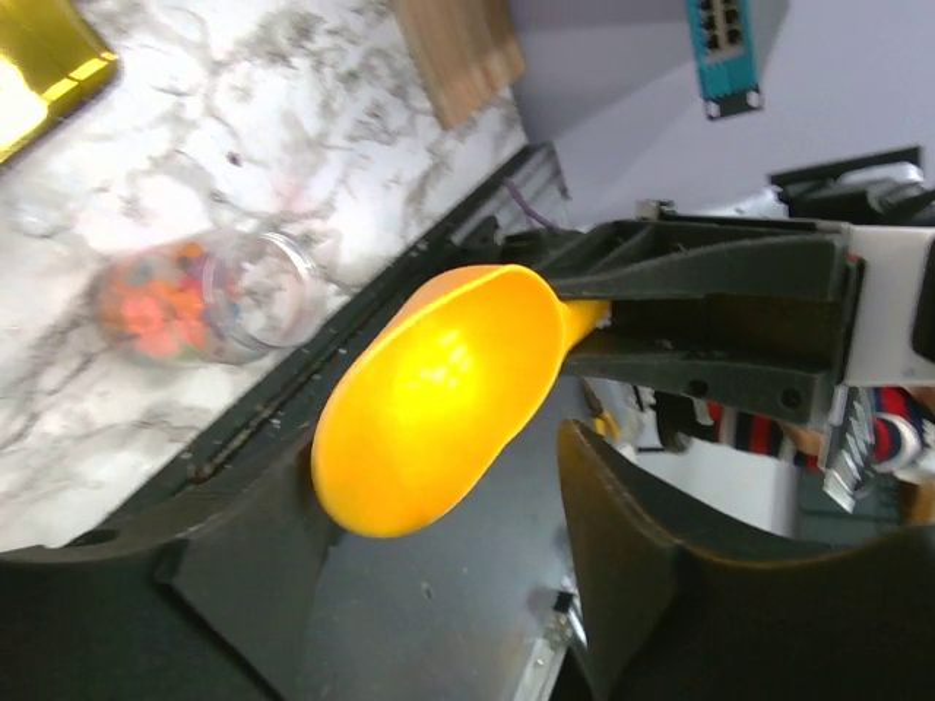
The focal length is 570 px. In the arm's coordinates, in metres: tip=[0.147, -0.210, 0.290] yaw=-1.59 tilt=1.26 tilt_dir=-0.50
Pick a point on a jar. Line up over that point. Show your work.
Jar: at (212, 298)
Where the gripper would land: (413, 430)
Gap right in the image ≈ 0.028 m, after correcting for the viewing angle (in raw pixels, the point is left of the landing spot)
Gap up in the image ≈ 0.063 m
Image right, in the arm's axes = (cos(yaw), sin(yaw)) = (cos(-1.59), sin(-1.59)) = (-0.019, -1.000)
Image up, in the arm's axes = (-sin(yaw), cos(yaw)) = (1.000, -0.019)
Move = gap right * image right + gap up * image up = 0.028 * (-0.019, -1.000) + 0.063 * (1.000, -0.019) = (0.062, -0.029) m
New position = tip + move = (0.147, -0.210) + (0.062, -0.029) = (0.209, -0.239) m
Distance to move = sqrt(0.062^2 + (-0.029)^2) = 0.068 m
Lined up already (within 0.02 m)? 0.068 >= 0.02, so no
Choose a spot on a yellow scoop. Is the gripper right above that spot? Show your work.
Yellow scoop: at (462, 365)
Where the gripper would land: (413, 430)
Gap right in the image ≈ 0.028 m
Gap up in the image ≈ 0.021 m
Image right, in the arm's axes = (cos(yaw), sin(yaw)) = (cos(-1.59), sin(-1.59)) = (-0.019, -1.000)
Image up, in the arm's axes = (-sin(yaw), cos(yaw)) = (1.000, -0.019)
Move = gap right * image right + gap up * image up = 0.028 * (-0.019, -1.000) + 0.021 * (1.000, -0.019) = (0.020, -0.028) m
New position = tip + move = (0.147, -0.210) + (0.020, -0.028) = (0.167, -0.238) m
Distance to move = sqrt(0.020^2 + (-0.028)^2) = 0.034 m
Lined up (within 0.02 m)? 0.034 >= 0.02, so no
